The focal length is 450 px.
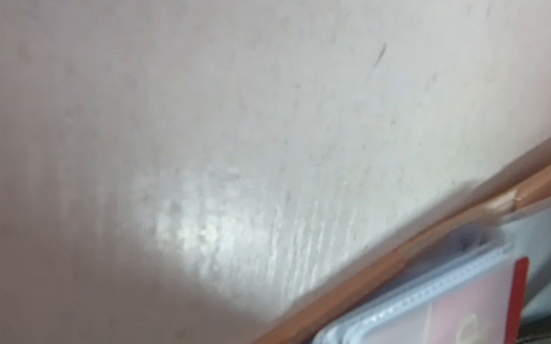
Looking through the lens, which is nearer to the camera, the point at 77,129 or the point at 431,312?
the point at 77,129

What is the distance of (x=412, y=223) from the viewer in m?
0.102

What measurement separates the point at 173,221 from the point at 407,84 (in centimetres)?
4.8

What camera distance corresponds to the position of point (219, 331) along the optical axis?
0.265ft

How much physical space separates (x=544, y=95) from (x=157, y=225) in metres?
0.108

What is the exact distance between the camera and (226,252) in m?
0.075

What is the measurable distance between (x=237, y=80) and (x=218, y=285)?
0.033m

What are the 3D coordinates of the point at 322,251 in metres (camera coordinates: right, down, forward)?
(0.010, 0.015, 0.088)

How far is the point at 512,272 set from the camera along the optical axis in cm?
12.0

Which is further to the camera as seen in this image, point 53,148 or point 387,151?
point 387,151

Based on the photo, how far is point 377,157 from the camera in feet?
0.282

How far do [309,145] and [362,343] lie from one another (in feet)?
0.152

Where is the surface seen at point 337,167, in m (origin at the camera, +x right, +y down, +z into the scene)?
(0.012, -0.001, 0.081)

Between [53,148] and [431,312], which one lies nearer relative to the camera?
[53,148]

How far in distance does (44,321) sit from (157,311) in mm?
15

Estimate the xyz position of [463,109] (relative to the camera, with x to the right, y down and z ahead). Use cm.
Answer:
(4.2, -1.3, 9.6)

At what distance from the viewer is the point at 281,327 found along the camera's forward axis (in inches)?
3.53

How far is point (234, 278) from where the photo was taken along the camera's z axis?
0.257 ft

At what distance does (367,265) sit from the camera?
9.9cm

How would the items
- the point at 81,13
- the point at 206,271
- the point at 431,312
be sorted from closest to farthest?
the point at 81,13 → the point at 206,271 → the point at 431,312

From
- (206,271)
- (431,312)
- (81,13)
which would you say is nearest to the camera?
(81,13)

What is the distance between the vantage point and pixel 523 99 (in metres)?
0.110
